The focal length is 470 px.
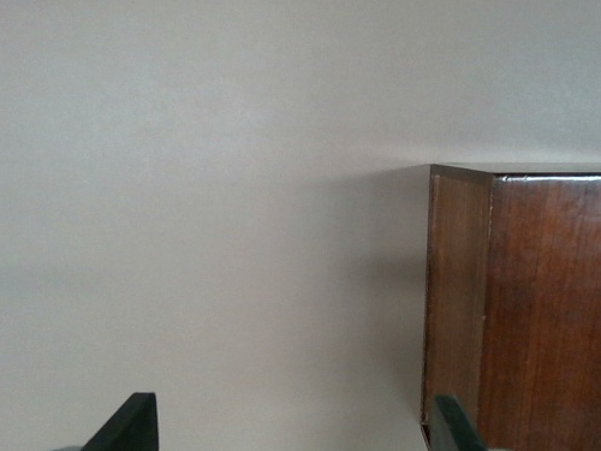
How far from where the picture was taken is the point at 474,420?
0.38 meters

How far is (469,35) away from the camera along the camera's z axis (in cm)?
52.7

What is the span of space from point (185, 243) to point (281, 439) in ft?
0.96

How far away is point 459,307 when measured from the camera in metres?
0.43

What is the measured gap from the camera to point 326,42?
1.761 ft

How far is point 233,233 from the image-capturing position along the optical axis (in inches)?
22.79

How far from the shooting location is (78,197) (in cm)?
58.1

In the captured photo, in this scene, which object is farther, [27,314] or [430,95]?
[27,314]

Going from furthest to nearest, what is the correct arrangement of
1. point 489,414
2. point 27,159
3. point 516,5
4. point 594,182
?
point 27,159 > point 516,5 > point 489,414 > point 594,182

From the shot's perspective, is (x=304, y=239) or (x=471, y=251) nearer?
(x=471, y=251)

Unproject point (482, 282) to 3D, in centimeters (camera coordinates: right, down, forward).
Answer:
(14.5, 4.5, 36.3)

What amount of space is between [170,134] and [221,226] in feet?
0.41

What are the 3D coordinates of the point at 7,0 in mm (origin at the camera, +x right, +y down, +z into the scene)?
(-329, -253, 548)

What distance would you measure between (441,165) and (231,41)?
0.28m

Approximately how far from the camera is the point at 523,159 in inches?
21.46

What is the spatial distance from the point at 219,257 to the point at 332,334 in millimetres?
173

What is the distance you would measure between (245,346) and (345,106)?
12.81 inches

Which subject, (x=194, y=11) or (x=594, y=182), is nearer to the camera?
(x=594, y=182)

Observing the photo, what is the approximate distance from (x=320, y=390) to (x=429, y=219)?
0.26 m

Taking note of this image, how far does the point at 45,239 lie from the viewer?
59.2 centimetres

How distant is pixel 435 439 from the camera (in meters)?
0.14

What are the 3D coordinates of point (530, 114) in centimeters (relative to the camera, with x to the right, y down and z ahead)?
(27.0, -13.0, 53.7)

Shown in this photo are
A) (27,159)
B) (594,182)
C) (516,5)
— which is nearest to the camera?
(594,182)
